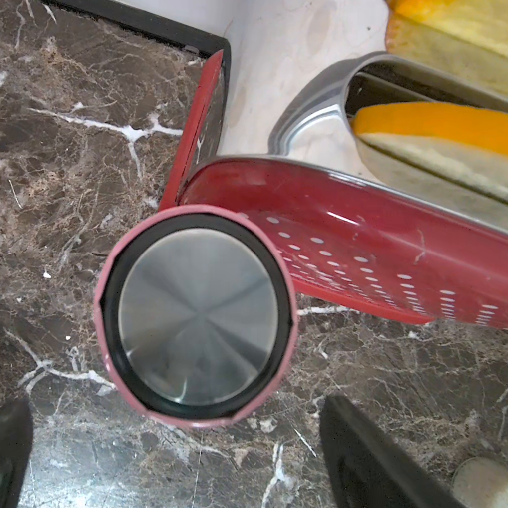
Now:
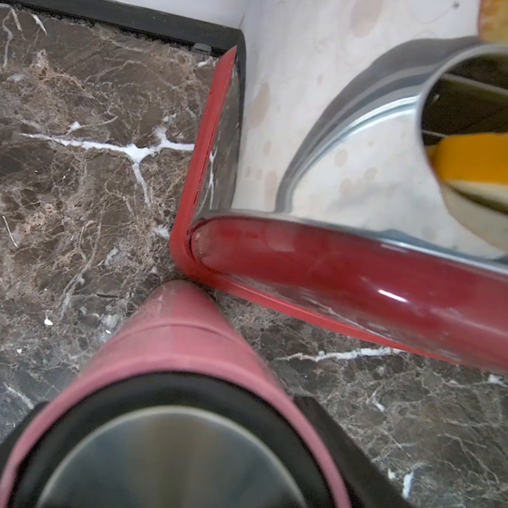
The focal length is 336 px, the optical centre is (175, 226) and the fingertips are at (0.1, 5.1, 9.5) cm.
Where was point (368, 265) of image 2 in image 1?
[316, 191]
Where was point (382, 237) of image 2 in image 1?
[323, 170]
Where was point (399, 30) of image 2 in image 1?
[337, 41]
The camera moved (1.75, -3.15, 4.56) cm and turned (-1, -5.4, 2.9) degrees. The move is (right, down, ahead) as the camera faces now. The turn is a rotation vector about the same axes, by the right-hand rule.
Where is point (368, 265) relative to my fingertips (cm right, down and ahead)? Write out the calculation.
Match in image 1: (316, 191)
Lens distortion: small
Without the rotation = (316, 191) rotated by (1, 5.4, -2.9) degrees = (353, 175)
Parallax in y = 175 − 265 = -90 px
Pixels from centre = 175 − 226 = -51 px
Depth = (focal length × move down − pixels from centre × move ahead) ÷ parallax = (336 × (-3.15) − (-51) × 4.56) ÷ (-90) = (-1058.4 − (-232.56)) ÷ (-90) = -825.84 ÷ (-90) = 9.2 cm
Right of the camera = (x − centre x) × depth ÷ focal length = (368 − 175) × 9.2 ÷ 336 = 5.3 cm
Down from the camera = (y − centre y) × depth ÷ focal length = (265 − 226) × 9.2 ÷ 336 = 1.1 cm
Offset = (right, down, depth) − fingertips = (5.3, 1.1, 9.2) − (0.1, 5.1, 9.5) = (5.2, -4.0, -0.3) cm
Between the fingers? no
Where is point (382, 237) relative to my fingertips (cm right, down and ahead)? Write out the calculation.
Match in image 1: (323, 170)
Lens distortion: small
Without the rotation = (323, 170) rotated by (1, 5.4, -2.9) degrees = (360, 152)
Parallax in y = 152 − 237 = -85 px
Pixels from centre = 152 − 226 = -74 px
Depth = (focal length × move down − pixels from centre × move ahead) ÷ parallax = (336 × (-3.15) − (-74) × 4.56) ÷ (-85) = (-1058.4 − (-337.44)) ÷ (-85) = -720.96 ÷ (-85) = 8.5 cm
Right of the camera = (x − centre x) × depth ÷ focal length = (382 − 175) × 8.5 ÷ 336 = 5.2 cm
Down from the camera = (y − centre y) × depth ÷ focal length = (237 − 226) × 8.5 ÷ 336 = 0.3 cm
Offset = (right, down, depth) − fingertips = (5.2, 0.3, 8.5) − (0.1, 5.1, 9.5) = (5.1, -4.8, -1.0) cm
Between the fingers? no
